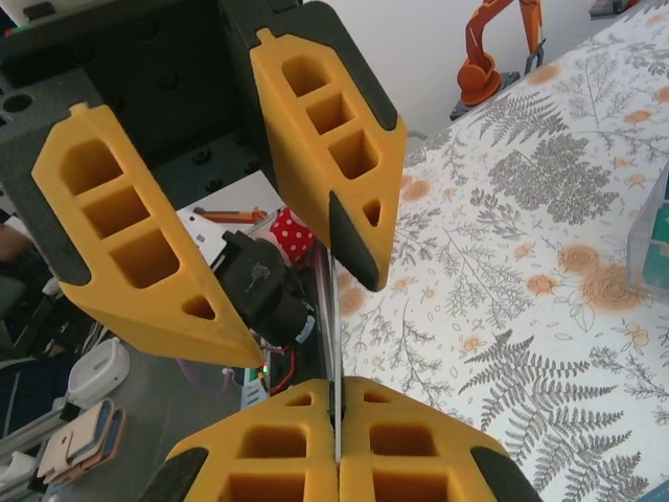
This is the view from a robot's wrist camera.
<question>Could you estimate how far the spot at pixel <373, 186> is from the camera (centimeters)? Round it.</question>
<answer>The spot at pixel <373, 186> sits about 10 cm away.</answer>
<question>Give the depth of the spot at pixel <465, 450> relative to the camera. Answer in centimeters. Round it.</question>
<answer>I'd estimate 6 cm.</answer>
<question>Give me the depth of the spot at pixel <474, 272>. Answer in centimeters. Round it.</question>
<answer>Maybe 42 cm.</answer>
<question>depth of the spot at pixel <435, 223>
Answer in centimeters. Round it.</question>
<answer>Roughly 50 cm.</answer>
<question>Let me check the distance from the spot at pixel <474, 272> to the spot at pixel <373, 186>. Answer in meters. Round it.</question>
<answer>Around 0.35 m.</answer>
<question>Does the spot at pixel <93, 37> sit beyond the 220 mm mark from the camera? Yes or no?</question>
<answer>no</answer>
